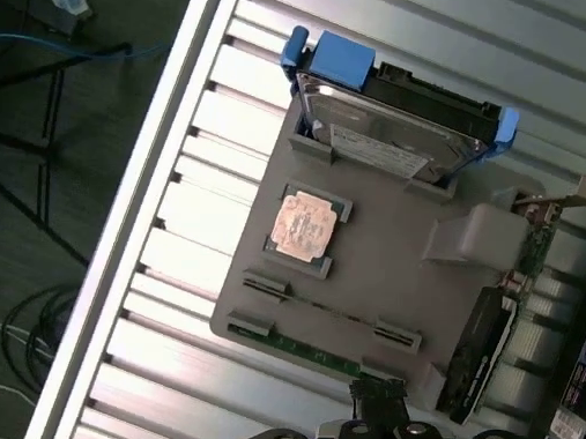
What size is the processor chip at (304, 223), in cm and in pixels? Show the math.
True size ≈ 4.9 cm
Opposite edges: (292, 257), (315, 196)
Size in pixels = √((315 − 292)² + (257 − 196)²) = 65 px
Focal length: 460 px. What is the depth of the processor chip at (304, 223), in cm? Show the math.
Depth = focal length × true size / size in pixels = 460 × 4.9 / 65 = 34.7 cm
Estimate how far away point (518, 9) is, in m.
0.369
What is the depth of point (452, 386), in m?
0.318
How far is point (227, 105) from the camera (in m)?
0.366
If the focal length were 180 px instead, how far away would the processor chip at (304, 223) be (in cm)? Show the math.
Depth = focal length × true size / size in pixels = 180 × 4.9 / 65 = 13.6 cm
